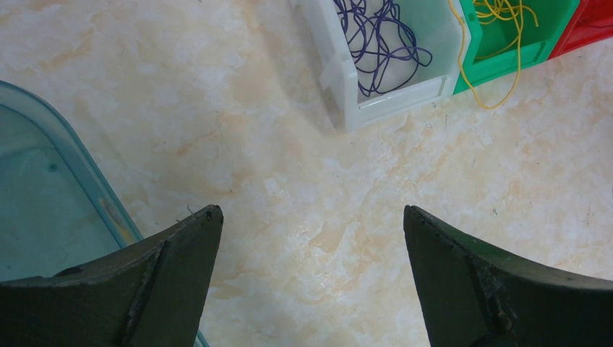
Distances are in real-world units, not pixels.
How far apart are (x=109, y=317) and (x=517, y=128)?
42.5 centimetres

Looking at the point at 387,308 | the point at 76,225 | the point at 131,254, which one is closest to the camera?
the point at 131,254

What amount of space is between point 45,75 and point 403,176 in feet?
1.181

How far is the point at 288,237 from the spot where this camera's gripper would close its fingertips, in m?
0.177

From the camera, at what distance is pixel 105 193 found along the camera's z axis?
25.3 cm

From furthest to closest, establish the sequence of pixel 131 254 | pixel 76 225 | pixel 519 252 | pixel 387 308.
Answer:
pixel 519 252 > pixel 387 308 > pixel 76 225 > pixel 131 254

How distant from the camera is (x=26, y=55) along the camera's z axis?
27.9 centimetres

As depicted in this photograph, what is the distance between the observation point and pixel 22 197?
0.276 metres

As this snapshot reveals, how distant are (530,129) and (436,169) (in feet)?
0.441

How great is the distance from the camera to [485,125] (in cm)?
36.0

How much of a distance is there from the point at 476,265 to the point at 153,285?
89 mm

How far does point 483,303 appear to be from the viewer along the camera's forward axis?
0.079 metres

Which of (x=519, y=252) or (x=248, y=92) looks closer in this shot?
(x=248, y=92)

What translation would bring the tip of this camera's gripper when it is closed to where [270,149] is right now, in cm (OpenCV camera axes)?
(-4.1, -4.4, 16.7)

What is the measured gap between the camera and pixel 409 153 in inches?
13.50

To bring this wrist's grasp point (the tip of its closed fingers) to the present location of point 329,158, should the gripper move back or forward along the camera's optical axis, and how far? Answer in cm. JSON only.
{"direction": "forward", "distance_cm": 17.8}

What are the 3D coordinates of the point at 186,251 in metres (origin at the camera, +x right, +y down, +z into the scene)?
(-0.044, 0.027, 0.108)

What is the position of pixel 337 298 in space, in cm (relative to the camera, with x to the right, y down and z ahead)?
(2.7, 13.1, 32.6)

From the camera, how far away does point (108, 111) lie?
0.952ft

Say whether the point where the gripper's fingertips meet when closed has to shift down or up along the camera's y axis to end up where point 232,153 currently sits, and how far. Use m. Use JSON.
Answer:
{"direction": "up", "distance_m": 0.039}

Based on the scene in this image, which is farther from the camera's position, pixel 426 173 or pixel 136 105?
pixel 426 173

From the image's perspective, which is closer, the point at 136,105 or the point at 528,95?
the point at 136,105

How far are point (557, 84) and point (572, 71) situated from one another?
0.027 m

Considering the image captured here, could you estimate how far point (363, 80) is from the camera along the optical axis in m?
0.327

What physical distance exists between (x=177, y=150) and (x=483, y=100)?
340 millimetres

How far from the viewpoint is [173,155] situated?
0.300 meters

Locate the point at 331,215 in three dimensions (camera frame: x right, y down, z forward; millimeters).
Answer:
(21, 44, 326)
